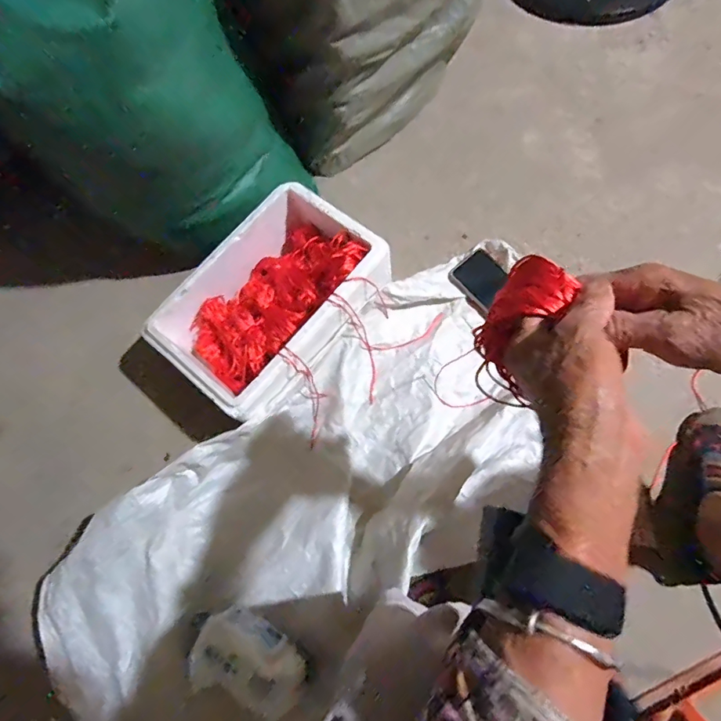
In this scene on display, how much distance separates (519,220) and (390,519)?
23.78 inches

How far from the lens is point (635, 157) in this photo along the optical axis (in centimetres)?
86.6

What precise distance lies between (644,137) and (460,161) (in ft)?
1.140

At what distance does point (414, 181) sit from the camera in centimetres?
91.9

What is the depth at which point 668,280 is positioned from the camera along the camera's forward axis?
0.278 meters

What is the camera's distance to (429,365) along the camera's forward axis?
76.1cm

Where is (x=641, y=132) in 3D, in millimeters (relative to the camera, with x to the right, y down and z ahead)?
(543, -440, 886)

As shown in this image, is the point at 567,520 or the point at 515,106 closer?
the point at 567,520

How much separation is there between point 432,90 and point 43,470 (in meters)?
1.141

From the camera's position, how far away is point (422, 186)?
91.8 centimetres

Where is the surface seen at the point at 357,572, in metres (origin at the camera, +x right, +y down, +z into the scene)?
(-0.004, 0.304, 0.656)

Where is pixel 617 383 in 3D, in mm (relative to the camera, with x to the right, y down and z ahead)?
(135, 12, 241)

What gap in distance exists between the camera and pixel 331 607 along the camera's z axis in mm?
652

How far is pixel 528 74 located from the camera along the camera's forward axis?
0.917 m

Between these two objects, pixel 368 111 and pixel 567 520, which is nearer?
pixel 567 520

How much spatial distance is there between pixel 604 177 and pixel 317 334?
65.1cm

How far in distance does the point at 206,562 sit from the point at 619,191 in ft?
3.220

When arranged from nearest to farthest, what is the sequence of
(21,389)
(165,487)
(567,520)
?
(567,520), (165,487), (21,389)

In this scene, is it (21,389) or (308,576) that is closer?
(308,576)

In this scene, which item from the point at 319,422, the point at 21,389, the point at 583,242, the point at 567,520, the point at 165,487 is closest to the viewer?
the point at 567,520

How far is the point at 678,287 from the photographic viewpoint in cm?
27.3

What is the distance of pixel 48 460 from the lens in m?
1.014

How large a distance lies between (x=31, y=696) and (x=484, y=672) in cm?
88.1
